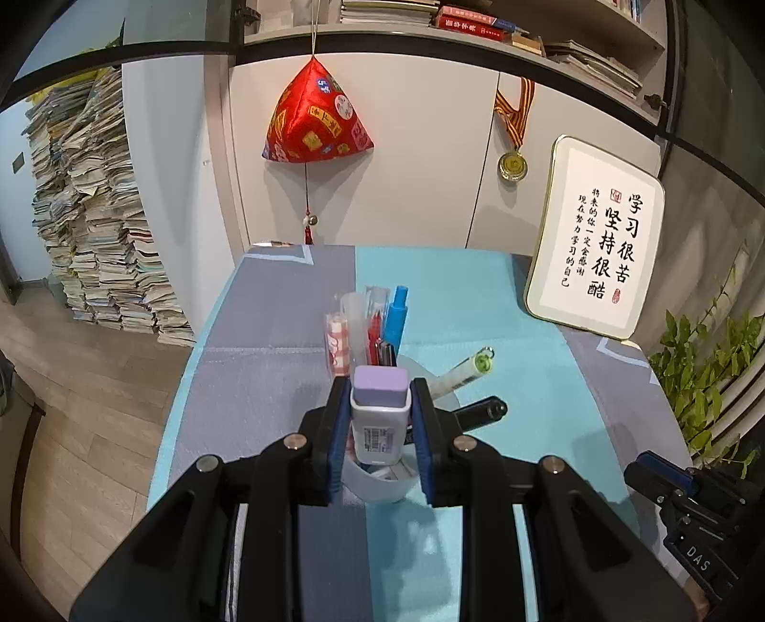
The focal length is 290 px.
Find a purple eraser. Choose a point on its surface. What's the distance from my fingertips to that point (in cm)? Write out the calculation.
Where the fingertips would meet: pixel (383, 389), depth ≈ 13.1 cm
Purple eraser: pixel (378, 385), depth ≈ 11.0 cm
Forward = object depth − fingertip depth = 11.0 − 13.1 = -2.1 cm
Right of the fingertips ≈ -0.2 cm
Down from the fingertips ≈ -0.7 cm
Total distance = √(forward² + right² + down²) = √((-2.1)² + (-0.2)² + (-0.7)²) = 2.2 cm
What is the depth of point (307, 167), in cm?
52.7
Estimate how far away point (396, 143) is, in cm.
50.0
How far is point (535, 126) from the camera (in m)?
0.453
